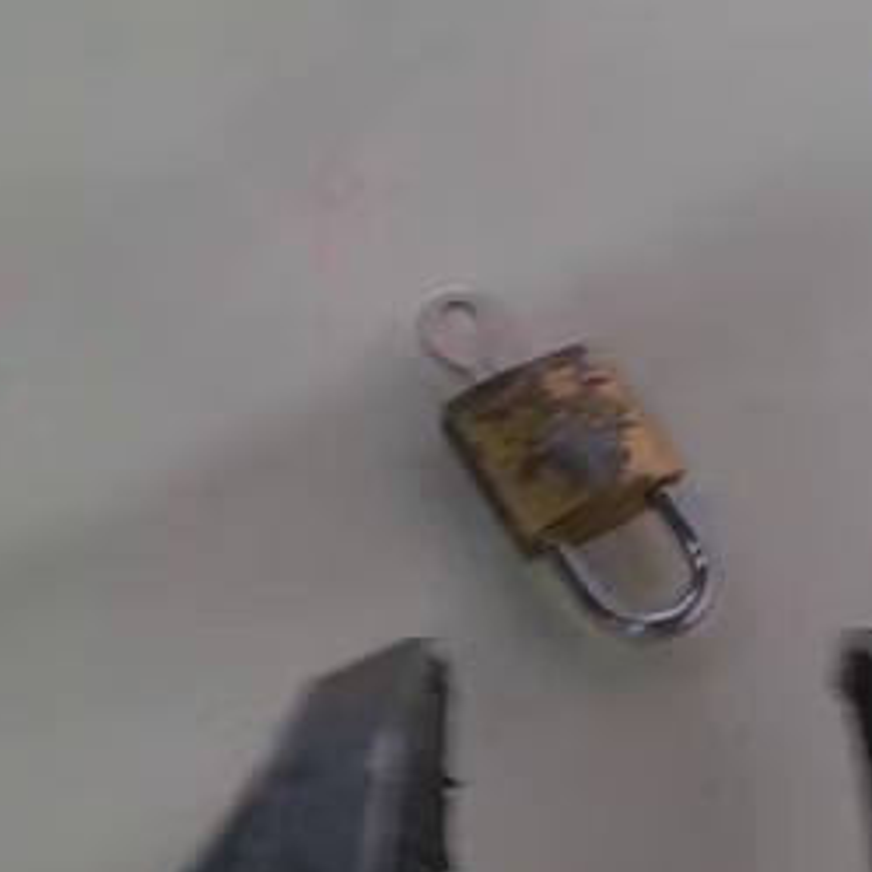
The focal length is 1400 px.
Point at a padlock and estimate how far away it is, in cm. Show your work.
Pixel: (551, 436)
Opposite edges: (493, 511), (643, 406)
Size in pixels = √((643 - 493)² + (511 - 406)²) = 183 px
True size ≈ 2.1 cm
Depth = focal length × true size / size in pixels = 1400 × 2.1 / 183 = 16.1 cm
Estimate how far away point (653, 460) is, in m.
0.160
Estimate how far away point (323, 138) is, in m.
0.195
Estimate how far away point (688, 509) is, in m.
0.172
